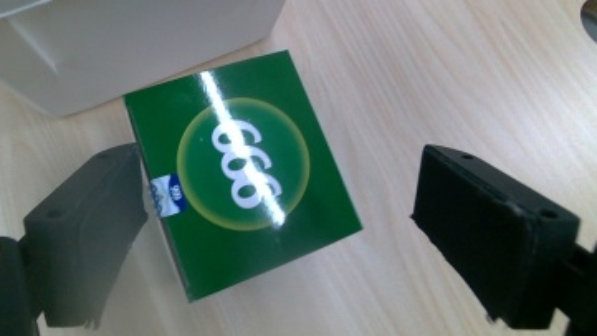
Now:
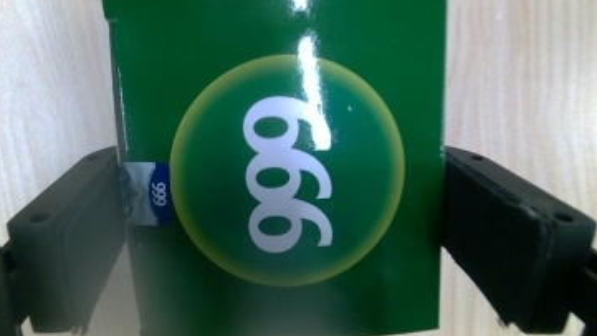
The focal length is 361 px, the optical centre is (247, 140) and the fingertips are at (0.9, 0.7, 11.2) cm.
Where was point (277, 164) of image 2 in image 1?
[237, 156]
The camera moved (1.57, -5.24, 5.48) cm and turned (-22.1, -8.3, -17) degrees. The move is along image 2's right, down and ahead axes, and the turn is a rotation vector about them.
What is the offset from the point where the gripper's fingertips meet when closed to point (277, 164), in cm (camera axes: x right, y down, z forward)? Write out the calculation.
Match in image 1: (237, 156)
Lens distortion: small
Without the rotation = (237, 156) rotated by (22.1, 8.3, 17) degrees = (308, 18)
Disparity in y = 18 − 164 = -146 px
Pixels from centre = 18 − 140 = -122 px
Depth = (focal length × move down − pixels from centre × move ahead) / disparity = (361 × (-5.24) − (-122) × 5.48) / (-146) = (-1891.64 − (-668.56)) / (-146) = -1223.08 / (-146) = 8.4 cm
Right of the camera = (x − centre x) × depth / focal length = (277 − 247) × 8.4 / 361 = 0.7 cm
Down from the camera = (y − centre y) × depth / focal length = (164 − 140) × 8.4 / 361 = 0.6 cm
Offset = (right, down, depth) − fingertips = (0.7, 0.6, 8.4) − (0.9, 0.7, 11.2) = (-0.2, -0.1, -2.8) cm
Is that point where the fingertips would close? maybe
